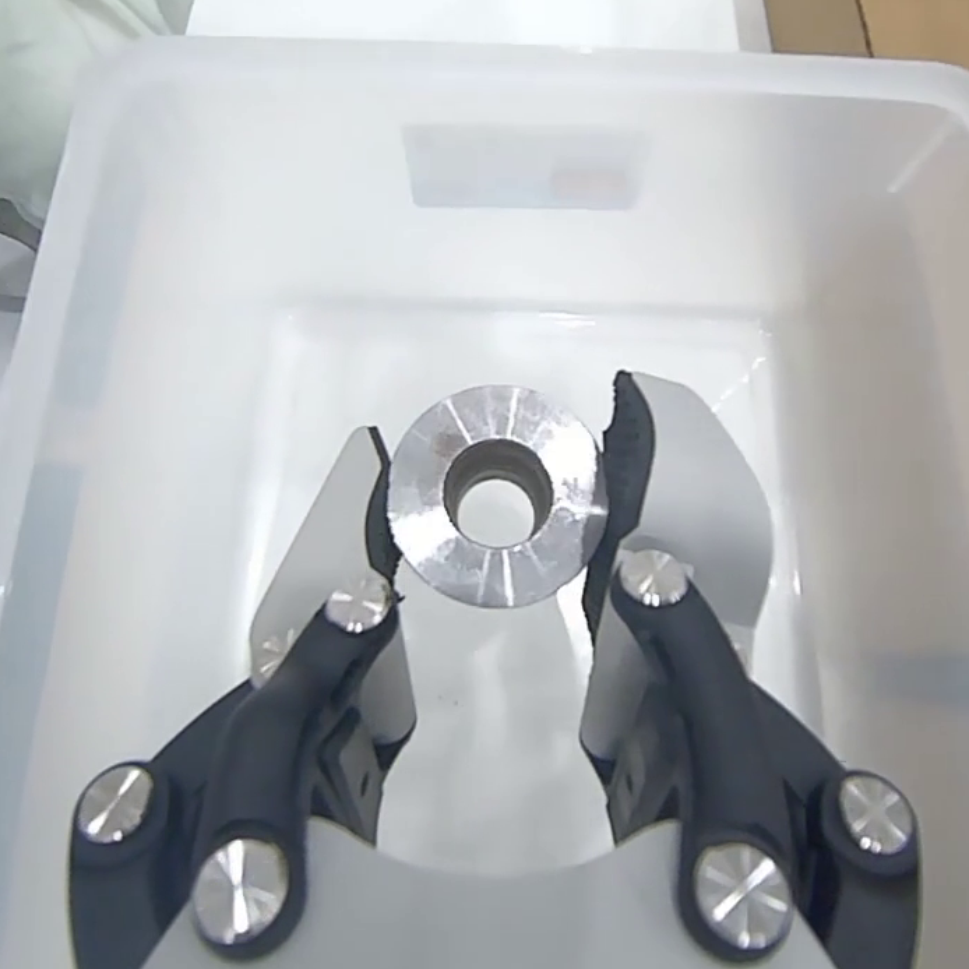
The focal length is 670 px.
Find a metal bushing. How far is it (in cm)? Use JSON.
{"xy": [497, 432], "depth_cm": 11.3}
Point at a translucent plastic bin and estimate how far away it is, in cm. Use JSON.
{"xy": [286, 247], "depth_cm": 19.9}
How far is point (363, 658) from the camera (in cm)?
8.2
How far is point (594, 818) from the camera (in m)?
0.185
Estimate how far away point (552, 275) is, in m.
0.211
